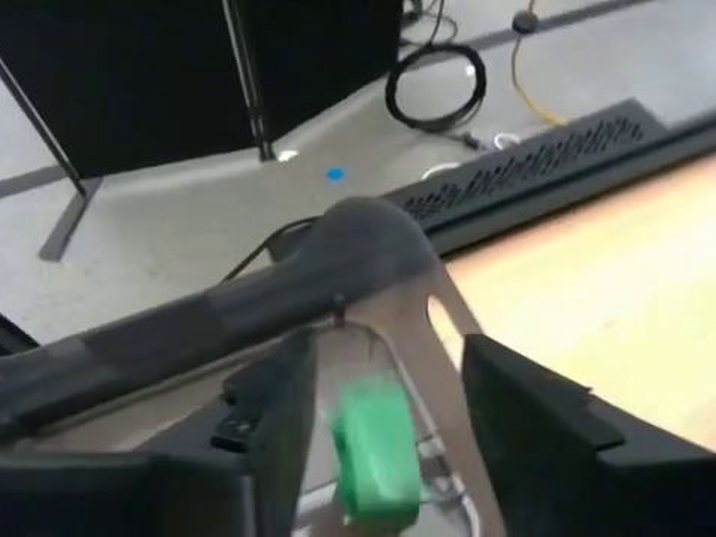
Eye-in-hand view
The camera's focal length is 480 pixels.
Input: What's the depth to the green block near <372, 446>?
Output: 0.137 meters.
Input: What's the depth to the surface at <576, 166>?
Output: 0.275 meters.
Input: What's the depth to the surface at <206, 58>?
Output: 1.144 meters.
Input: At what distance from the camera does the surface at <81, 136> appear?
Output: 1.228 meters.
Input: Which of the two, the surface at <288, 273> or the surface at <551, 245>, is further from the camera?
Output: The surface at <551, 245>.
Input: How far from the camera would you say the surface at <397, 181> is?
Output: 1.352 meters.
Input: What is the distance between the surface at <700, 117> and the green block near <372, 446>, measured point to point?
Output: 0.293 meters.
